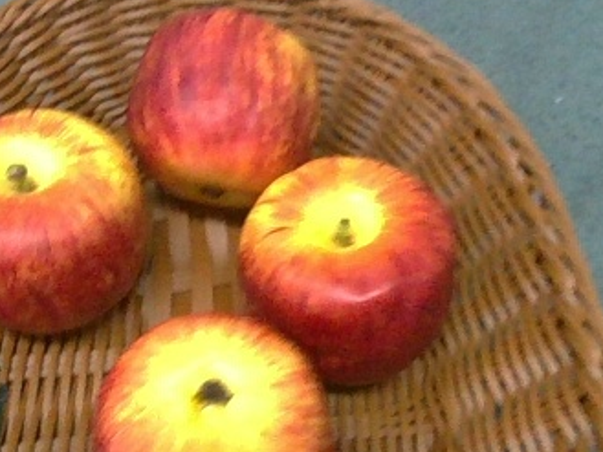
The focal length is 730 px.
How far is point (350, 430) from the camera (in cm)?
24.5
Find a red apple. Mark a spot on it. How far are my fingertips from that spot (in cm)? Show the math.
Where the fingertips would meet: pixel (291, 346), depth ≈ 10.2 cm
Red apple: pixel (347, 240), depth ≈ 21.7 cm
Forward = object depth - fingertip depth = 21.7 - 10.2 = 11.5 cm
Right of the fingertips ≈ 2.7 cm
Down from the fingertips ≈ -0.7 cm
Distance = √(forward² + right² + down²) = √(11.5² + 2.7² + (-0.7)²) = 11.8 cm
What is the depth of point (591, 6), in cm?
42.9
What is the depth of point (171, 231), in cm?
28.8
